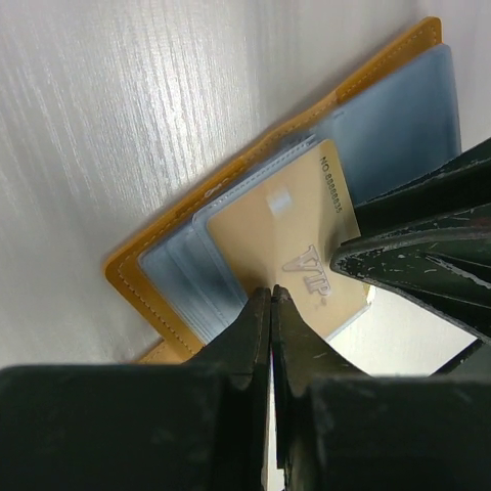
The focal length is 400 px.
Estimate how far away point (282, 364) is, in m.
0.079
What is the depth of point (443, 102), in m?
0.166
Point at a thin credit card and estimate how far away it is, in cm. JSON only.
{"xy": [278, 234], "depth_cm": 14.8}
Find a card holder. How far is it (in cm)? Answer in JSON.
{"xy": [142, 263], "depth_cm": 12.8}
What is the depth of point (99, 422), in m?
0.031
